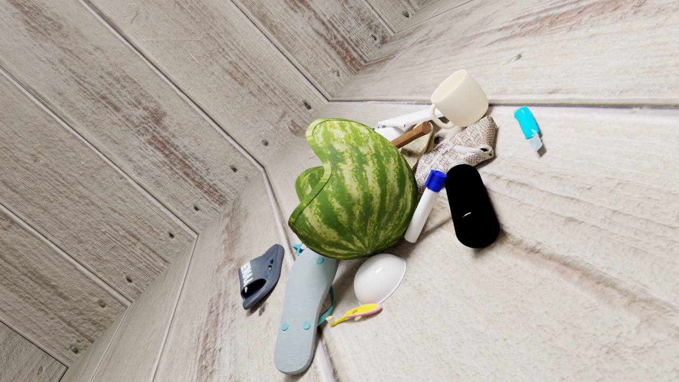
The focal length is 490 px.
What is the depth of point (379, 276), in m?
0.820
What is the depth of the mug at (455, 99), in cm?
104.8
